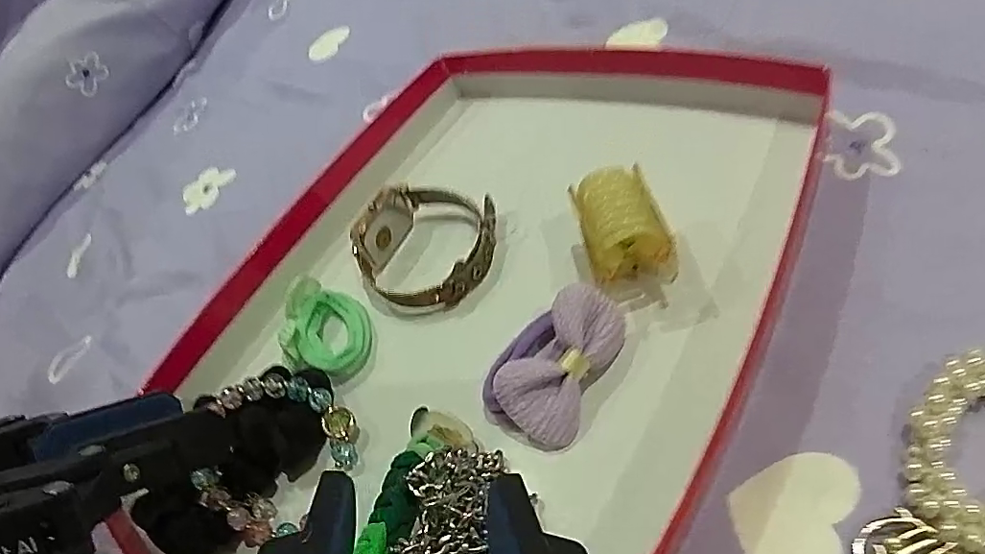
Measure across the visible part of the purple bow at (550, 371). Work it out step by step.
Physical span ≈ 5.0 cm
Edges: (518, 428), (598, 290)
Apparent span = sqrt((598 - 518)^2 + (428 - 290)^2) = 160 px
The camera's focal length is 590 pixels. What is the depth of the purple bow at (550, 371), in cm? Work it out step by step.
Depth = focal length * physical span / apparent span = 590 * 5.0 / 160 = 18.4 cm
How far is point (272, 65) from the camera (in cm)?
45.0
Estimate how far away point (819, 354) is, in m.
0.144
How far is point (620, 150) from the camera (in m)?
0.235
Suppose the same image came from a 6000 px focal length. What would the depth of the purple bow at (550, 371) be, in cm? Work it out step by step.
Depth = focal length * physical span / apparent span = 6000 * 5.0 / 160 = 187.5 cm
